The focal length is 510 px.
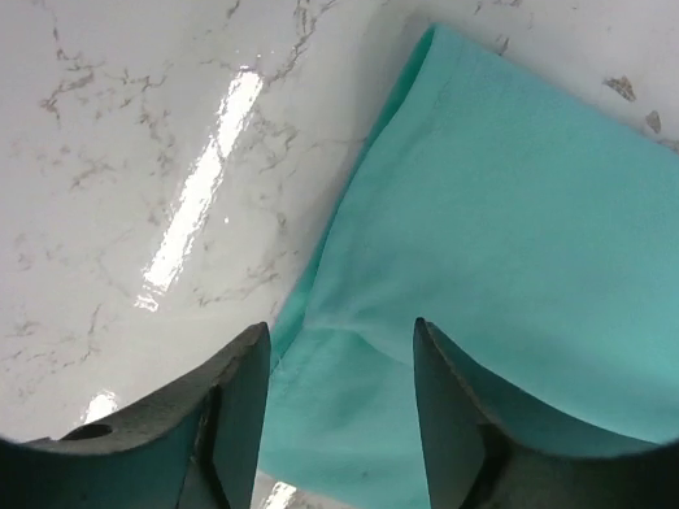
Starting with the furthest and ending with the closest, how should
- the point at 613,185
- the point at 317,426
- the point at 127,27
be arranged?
1. the point at 317,426
2. the point at 613,185
3. the point at 127,27

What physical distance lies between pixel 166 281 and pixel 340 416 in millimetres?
98

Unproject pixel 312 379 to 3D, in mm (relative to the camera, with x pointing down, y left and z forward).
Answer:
(56, 12, 225)

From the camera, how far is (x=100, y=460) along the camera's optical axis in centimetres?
5.1

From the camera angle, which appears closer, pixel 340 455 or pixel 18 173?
pixel 18 173

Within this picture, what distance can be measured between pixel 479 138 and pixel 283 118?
7.6 cm

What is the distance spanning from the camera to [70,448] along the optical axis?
62 millimetres

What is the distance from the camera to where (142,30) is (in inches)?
7.30

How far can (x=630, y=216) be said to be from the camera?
0.691 feet

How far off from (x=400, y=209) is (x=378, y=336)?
55mm

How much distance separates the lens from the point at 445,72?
0.188 m

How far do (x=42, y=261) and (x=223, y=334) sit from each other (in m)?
0.080

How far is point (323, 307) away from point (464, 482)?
0.428 ft

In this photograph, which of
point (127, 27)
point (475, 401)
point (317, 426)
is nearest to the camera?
point (475, 401)

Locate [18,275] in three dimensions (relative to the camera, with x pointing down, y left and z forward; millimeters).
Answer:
(9, 133, 210)

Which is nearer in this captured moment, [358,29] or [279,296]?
[358,29]

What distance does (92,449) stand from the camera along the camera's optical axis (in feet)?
0.200

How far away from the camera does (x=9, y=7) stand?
0.598 ft

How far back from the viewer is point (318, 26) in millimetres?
187

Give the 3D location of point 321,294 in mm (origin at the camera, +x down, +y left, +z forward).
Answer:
(17, 8, 211)

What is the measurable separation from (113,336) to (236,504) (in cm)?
13.9

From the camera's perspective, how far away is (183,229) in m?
0.207

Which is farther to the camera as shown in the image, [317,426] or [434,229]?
[317,426]
